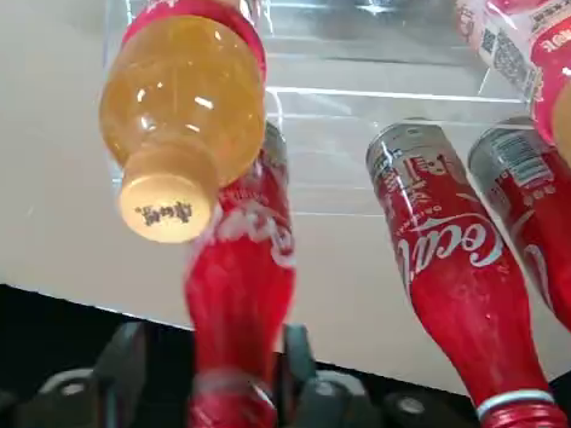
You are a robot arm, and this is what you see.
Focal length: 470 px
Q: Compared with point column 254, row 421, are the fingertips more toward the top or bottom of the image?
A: The fingertips are closer to the top edge than point column 254, row 421.
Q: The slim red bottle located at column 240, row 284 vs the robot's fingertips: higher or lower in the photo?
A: In the photo, the slim red bottle located at column 240, row 284 appears higher than the robot's fingertips.
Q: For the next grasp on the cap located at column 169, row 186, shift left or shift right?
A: The lateral correction needed for the cap located at column 169, row 186 is to the left.
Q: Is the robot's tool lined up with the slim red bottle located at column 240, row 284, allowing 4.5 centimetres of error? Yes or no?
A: Yes
